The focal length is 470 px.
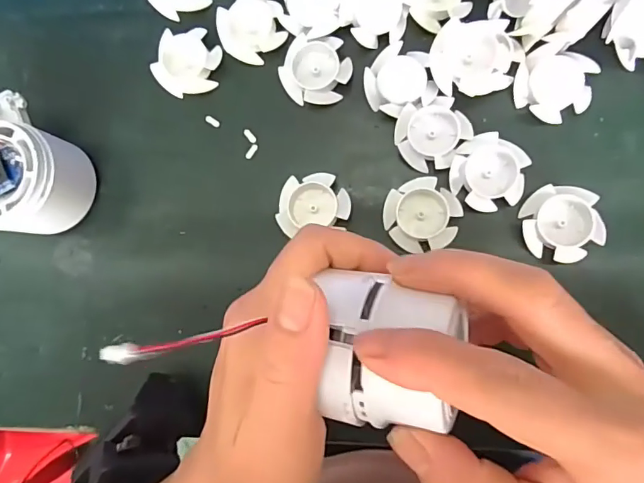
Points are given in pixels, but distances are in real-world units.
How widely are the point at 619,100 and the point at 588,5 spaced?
0.056 m

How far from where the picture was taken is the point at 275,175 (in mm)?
280

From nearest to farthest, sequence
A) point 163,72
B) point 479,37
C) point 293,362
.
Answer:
point 293,362, point 479,37, point 163,72

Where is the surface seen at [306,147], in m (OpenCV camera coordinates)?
(-0.009, -0.057, 0.279)

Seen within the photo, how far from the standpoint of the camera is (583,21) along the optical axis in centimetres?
23.4

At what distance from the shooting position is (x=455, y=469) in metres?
0.152

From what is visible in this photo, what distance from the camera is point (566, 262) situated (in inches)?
9.54

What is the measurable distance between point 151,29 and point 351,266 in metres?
0.221

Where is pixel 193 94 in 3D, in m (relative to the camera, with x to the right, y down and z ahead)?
(-0.080, -0.091, 0.287)

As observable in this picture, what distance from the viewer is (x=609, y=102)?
9.94 inches

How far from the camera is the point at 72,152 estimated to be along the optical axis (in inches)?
10.97

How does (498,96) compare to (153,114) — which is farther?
(153,114)

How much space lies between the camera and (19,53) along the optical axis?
30.6 cm

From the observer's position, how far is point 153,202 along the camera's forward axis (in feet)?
0.944

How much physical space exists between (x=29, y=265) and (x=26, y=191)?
68mm

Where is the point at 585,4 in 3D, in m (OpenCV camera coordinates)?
(0.132, -0.119, 0.228)

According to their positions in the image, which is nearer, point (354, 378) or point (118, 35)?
point (354, 378)

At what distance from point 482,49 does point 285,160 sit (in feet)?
0.414

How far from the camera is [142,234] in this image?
0.945 ft

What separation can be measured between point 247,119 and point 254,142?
0.015 meters

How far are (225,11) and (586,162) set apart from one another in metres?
0.224

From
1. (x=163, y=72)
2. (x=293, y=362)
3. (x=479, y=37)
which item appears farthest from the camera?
(x=163, y=72)

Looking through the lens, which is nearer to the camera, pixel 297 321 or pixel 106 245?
pixel 297 321
